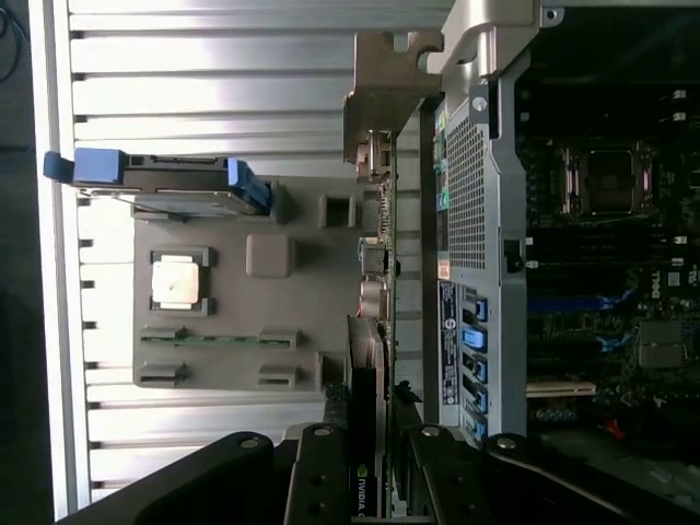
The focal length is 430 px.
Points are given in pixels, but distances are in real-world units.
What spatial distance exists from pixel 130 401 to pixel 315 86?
361 mm

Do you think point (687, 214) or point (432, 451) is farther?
point (687, 214)

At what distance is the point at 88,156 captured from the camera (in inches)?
10.03

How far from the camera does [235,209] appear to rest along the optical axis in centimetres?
34.5

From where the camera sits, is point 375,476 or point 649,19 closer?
point 375,476

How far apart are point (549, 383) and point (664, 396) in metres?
0.120

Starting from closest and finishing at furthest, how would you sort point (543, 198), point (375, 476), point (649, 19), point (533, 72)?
point (375, 476) < point (649, 19) < point (533, 72) < point (543, 198)

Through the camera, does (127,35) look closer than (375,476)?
No

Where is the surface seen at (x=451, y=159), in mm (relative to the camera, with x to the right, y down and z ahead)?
(85, -91, 360)

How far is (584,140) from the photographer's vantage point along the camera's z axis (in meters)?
0.407

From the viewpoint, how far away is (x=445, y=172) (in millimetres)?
376

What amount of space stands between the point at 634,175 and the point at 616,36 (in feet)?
0.492

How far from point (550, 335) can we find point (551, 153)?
0.571ft

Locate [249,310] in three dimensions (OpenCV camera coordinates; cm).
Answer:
(-9.6, 4.1, 41.6)

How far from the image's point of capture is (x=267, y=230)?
0.414m

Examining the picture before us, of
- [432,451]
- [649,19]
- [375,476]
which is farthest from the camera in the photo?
[649,19]

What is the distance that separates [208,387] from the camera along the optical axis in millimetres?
416

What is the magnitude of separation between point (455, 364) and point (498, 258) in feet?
0.597

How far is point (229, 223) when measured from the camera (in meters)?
0.412

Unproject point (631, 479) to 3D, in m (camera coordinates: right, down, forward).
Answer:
(0.219, 0.165, 0.330)

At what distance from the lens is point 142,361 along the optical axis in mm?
413

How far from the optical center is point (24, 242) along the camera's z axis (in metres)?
1.359

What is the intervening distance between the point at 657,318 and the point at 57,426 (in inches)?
23.74
